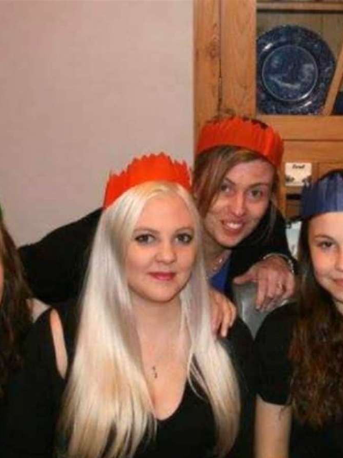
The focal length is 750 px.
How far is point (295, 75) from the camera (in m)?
2.428
